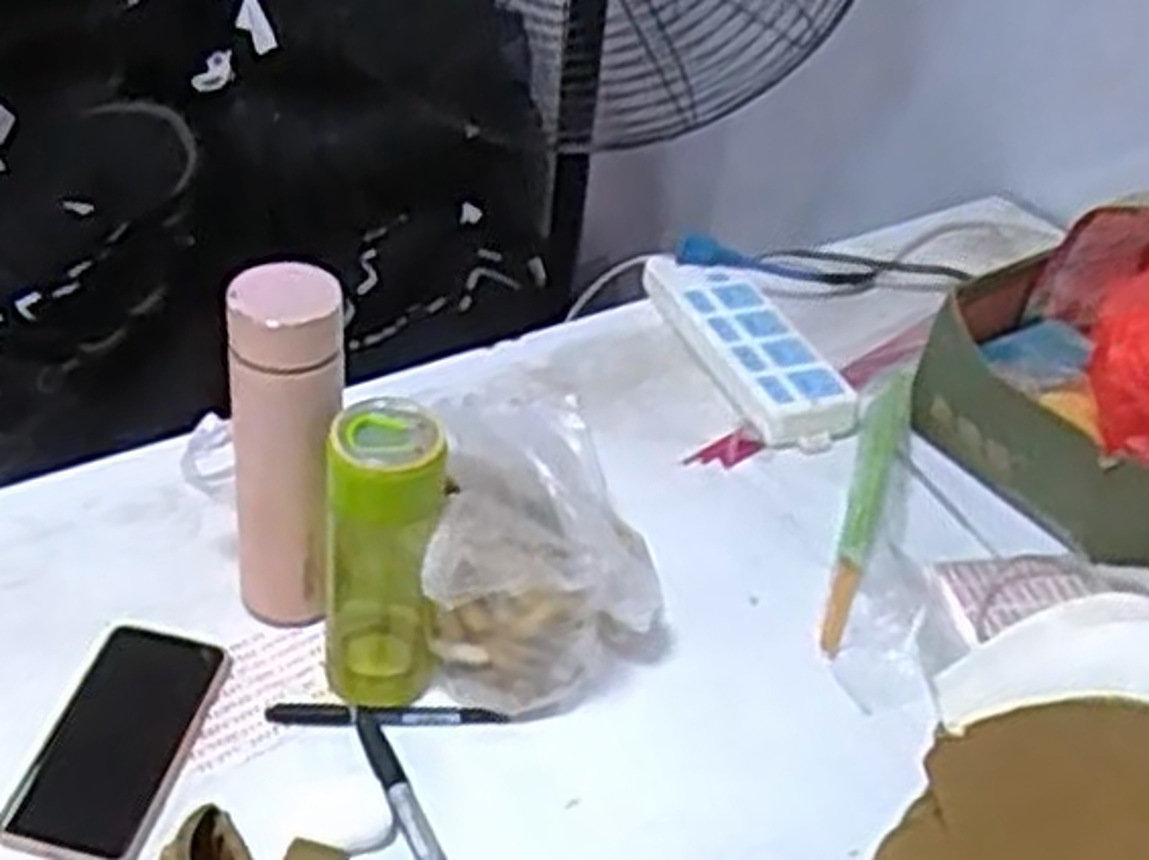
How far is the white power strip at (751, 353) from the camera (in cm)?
115.5
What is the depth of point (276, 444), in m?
0.834
